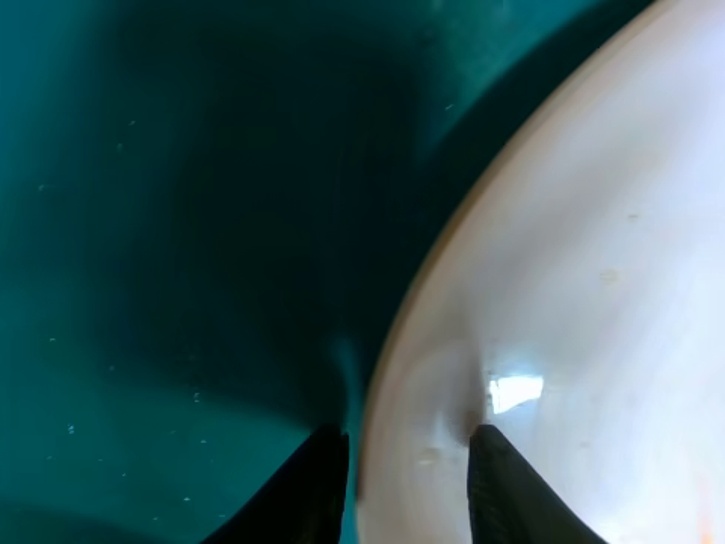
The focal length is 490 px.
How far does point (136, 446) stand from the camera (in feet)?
0.338

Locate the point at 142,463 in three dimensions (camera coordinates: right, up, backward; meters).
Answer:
(-0.045, -0.039, -0.105)

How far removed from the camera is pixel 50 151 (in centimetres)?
8.2

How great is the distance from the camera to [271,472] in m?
0.106

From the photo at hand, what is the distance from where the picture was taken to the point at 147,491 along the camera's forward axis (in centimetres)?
10.7

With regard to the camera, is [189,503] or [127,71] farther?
[189,503]

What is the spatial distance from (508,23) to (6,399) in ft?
0.369

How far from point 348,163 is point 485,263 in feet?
0.099

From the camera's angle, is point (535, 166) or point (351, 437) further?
point (351, 437)

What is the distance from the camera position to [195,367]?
96 millimetres

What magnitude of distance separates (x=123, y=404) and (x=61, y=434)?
0.015m

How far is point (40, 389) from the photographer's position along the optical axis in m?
0.098

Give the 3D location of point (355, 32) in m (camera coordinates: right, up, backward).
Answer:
(-0.001, 0.036, -0.074)

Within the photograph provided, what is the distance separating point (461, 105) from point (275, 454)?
0.078m

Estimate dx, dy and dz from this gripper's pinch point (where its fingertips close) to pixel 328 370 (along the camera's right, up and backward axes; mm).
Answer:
(-15, 15, -1)

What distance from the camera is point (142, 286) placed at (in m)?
0.090

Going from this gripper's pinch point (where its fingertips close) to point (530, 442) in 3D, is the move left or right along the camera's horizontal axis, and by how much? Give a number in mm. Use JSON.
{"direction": "right", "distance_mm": 27}

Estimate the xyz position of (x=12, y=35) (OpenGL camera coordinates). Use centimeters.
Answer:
(-5.0, 3.4, -7.5)

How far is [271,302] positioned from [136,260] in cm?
2.4

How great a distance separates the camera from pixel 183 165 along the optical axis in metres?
0.083

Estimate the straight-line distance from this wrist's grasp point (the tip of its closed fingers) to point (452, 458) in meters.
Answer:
0.013

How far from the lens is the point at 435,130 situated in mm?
81

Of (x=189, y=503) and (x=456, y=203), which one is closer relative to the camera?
(x=456, y=203)

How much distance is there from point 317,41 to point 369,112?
13 mm

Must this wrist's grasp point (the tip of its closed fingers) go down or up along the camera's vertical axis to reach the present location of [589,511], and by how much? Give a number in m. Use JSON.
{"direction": "down", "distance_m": 0.021}
